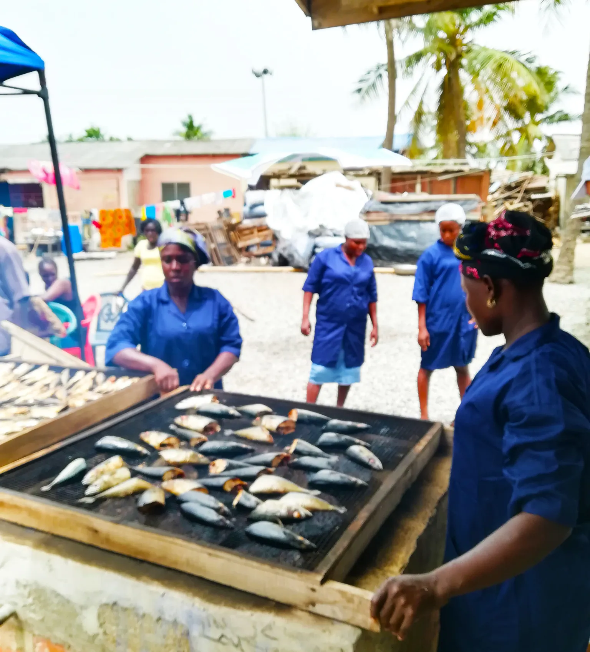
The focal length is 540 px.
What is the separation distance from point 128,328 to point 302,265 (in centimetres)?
1086

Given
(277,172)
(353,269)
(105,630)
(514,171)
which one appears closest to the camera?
(105,630)

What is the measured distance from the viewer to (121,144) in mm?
25297

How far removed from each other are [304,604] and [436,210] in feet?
40.4

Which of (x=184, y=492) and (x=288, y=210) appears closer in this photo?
(x=184, y=492)

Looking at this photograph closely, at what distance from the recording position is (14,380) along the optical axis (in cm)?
336

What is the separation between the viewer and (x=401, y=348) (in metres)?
8.23

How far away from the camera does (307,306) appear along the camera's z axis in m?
5.30

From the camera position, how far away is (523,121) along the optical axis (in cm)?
2047

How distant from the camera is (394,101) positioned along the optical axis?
680 inches

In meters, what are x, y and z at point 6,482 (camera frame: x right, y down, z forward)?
(-1.10, 0.60, 2.05)

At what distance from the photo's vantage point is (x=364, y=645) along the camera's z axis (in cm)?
147

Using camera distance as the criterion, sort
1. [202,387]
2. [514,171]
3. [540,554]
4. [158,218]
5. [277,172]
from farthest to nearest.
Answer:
[514,171] > [277,172] > [158,218] > [202,387] > [540,554]

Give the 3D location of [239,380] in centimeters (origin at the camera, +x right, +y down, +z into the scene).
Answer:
(-73, 71, 703)

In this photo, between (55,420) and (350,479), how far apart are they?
146cm

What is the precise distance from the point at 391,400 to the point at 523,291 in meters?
5.01

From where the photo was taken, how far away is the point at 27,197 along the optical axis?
2236 cm

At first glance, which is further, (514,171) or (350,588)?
(514,171)

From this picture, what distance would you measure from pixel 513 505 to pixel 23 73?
173 inches

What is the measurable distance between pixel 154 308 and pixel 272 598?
219cm

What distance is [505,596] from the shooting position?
155cm

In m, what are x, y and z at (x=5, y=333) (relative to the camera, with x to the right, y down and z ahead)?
(-2.33, 0.06, 4.32)

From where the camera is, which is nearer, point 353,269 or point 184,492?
point 184,492
